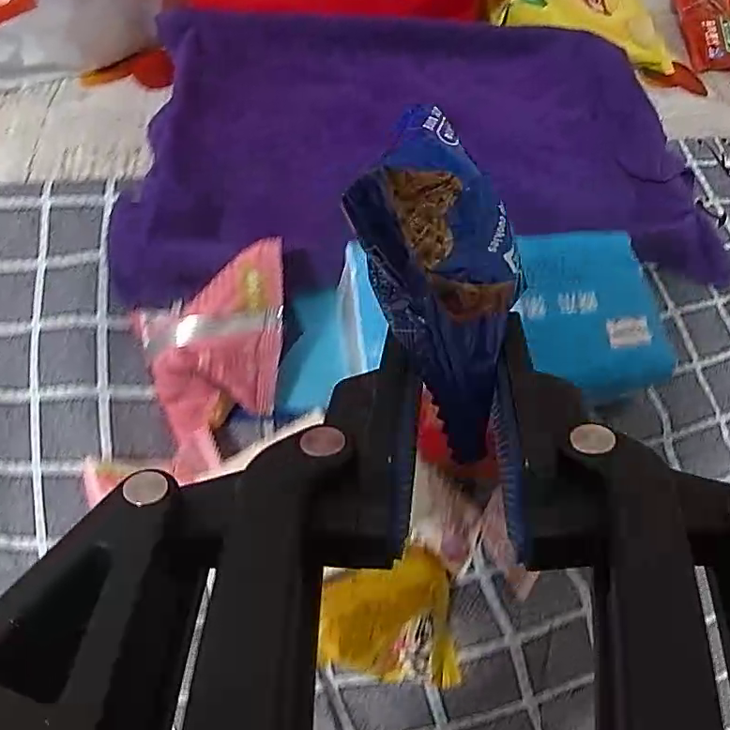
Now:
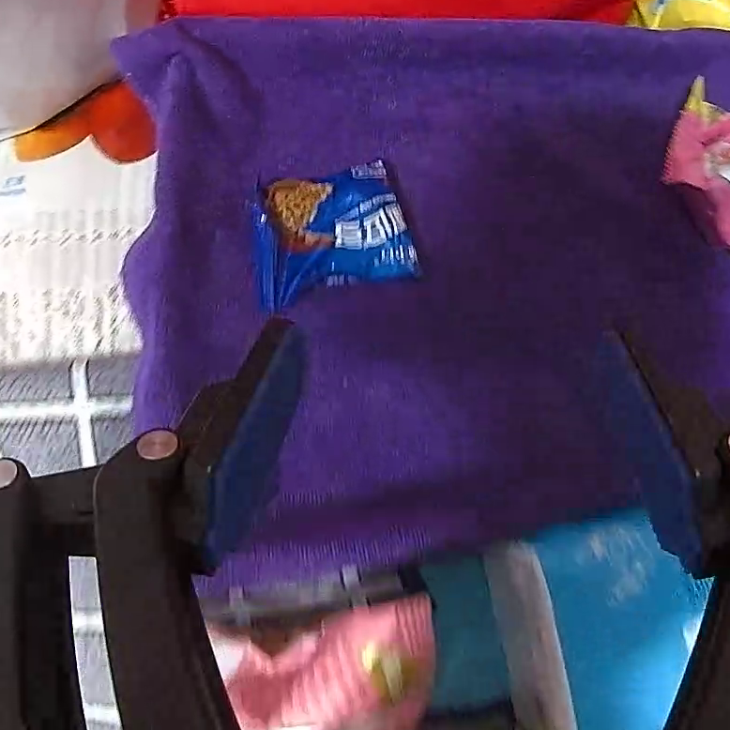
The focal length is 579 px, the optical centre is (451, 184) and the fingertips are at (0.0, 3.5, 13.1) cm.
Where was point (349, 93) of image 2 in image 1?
[291, 57]
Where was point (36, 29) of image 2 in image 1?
[112, 1]
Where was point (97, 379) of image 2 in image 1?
[121, 185]
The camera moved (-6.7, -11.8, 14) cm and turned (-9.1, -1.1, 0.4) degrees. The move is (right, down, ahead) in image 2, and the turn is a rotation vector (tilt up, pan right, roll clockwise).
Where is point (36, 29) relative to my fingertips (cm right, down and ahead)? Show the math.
Match in image 1: (112, 1)
Lens distortion: too large to triangulate
Estimated depth ≈ 18.2 cm
Right of the camera ≈ -16.7 cm
Down from the camera ≈ -6.2 cm
Offset = (right, down, depth) - fingertips = (-16.7, -6.2, 18.2) - (0.0, 3.5, 13.1) = (-16.7, -9.7, 5.1) cm
Between the fingers? no
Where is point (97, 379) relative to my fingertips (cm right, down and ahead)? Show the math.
Match in image 1: (121, 185)
Lens distortion: too large to triangulate
Estimated depth ≈ 17.2 cm
Right of the camera ≈ -12.8 cm
Down from the camera ≈ 7.1 cm
Offset = (right, down, depth) - fingertips = (-12.8, 7.1, 17.2) - (0.0, 3.5, 13.1) = (-12.8, 3.6, 4.1) cm
Between the fingers? no
